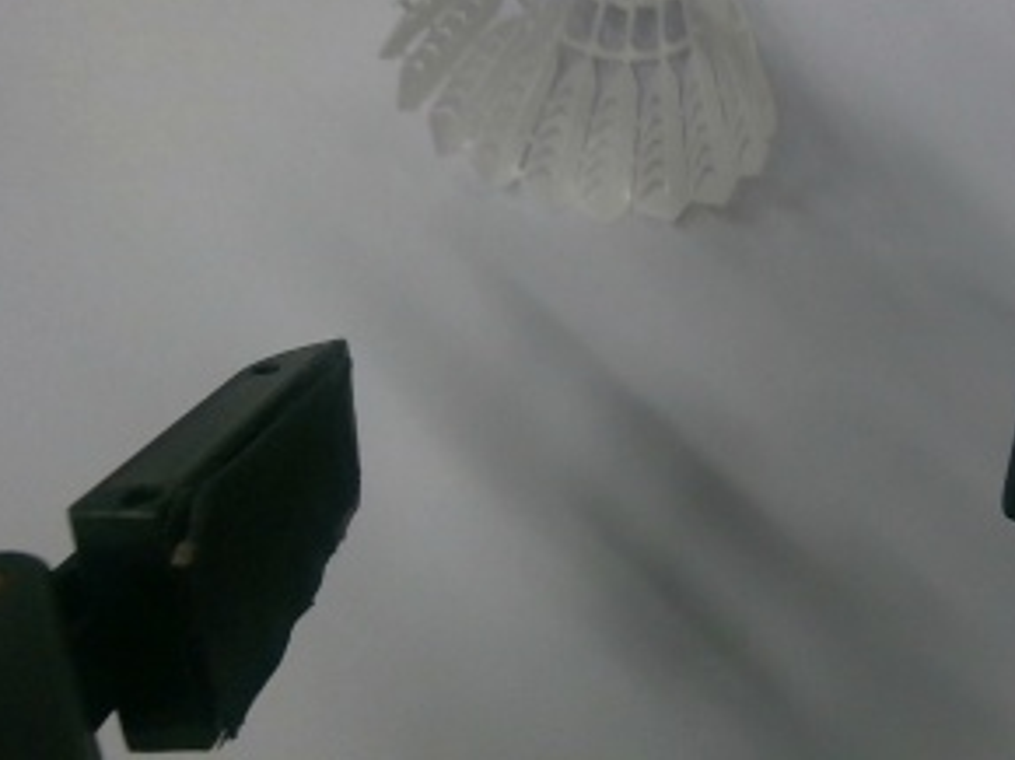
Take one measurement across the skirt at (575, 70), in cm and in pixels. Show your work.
Real size ≈ 7.5 cm
Opposite edges: (400, 70), (761, 70)
Size in pixels = 761 - 400 = 361 px
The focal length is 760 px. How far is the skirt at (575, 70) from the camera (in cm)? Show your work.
Distance from the camera = focal length · real size / size in pixels = 760 · 7.5 / 361 = 15.8 cm
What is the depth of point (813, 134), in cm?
15.4
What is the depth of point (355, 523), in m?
0.151
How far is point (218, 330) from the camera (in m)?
0.157
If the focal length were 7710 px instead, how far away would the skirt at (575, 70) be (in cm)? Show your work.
Distance from the camera = focal length · real size / size in pixels = 7710 · 7.5 / 361 = 160.2 cm
